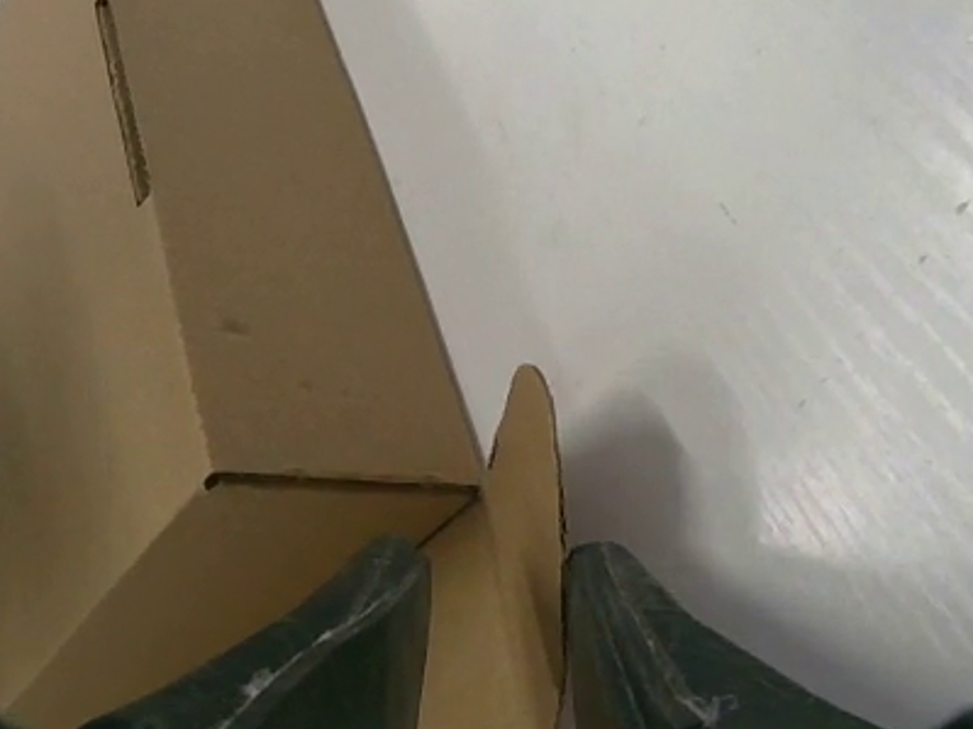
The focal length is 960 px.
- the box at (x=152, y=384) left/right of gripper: left
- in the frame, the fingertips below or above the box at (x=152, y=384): below
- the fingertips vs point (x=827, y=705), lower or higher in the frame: higher
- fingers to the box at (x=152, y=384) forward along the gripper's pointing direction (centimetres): 3.4
